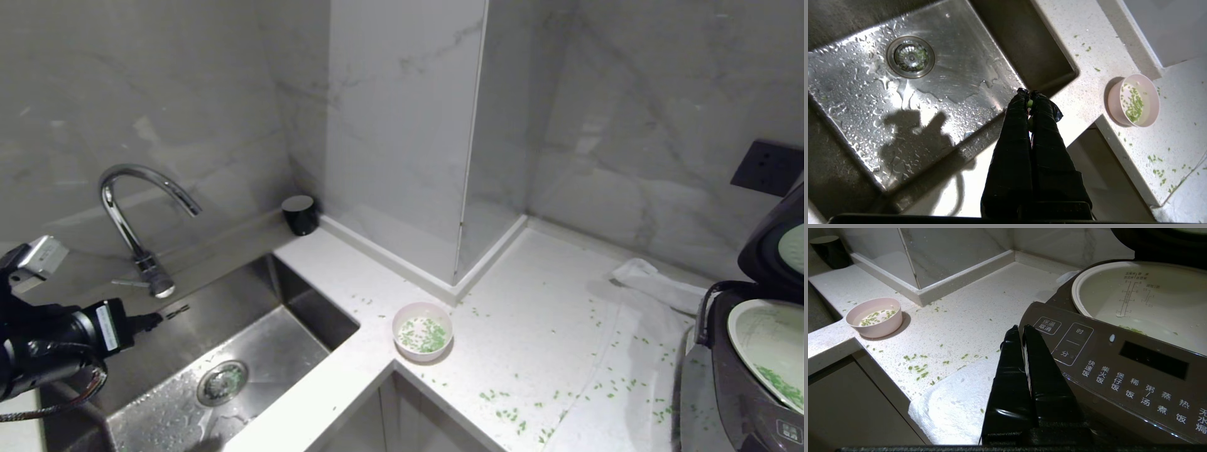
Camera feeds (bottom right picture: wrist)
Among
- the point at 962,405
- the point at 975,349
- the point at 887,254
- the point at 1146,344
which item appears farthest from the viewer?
the point at 887,254

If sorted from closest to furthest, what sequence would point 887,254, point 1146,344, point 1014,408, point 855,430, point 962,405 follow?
1. point 1014,408
2. point 1146,344
3. point 962,405
4. point 887,254
5. point 855,430

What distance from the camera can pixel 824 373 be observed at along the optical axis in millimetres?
483

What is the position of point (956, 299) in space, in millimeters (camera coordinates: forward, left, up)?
(598, 154, 130)

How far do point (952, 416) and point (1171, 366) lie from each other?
29.5 cm

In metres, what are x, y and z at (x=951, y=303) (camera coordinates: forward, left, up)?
(0.579, 0.162, 0.112)

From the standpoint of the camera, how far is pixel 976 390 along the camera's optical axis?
1.185 ft

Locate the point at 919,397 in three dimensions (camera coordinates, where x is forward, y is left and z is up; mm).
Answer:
(354, 156, -96)

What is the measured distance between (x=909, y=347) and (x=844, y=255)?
602mm

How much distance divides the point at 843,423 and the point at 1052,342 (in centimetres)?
70.3

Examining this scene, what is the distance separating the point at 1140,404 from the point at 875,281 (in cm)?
81.4

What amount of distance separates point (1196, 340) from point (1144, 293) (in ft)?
0.362

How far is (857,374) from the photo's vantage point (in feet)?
1.785

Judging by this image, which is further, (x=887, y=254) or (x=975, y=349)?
(x=887, y=254)

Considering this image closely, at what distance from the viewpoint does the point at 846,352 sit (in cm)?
48.5

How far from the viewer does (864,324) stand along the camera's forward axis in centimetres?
49.0

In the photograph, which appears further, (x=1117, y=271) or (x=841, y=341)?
(x=841, y=341)

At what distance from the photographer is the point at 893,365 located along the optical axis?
16.47 inches

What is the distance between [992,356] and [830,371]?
40.6cm

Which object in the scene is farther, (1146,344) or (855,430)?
(855,430)

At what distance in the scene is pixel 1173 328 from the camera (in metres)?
0.358

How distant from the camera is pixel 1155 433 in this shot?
121 mm

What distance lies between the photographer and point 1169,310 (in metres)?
0.359
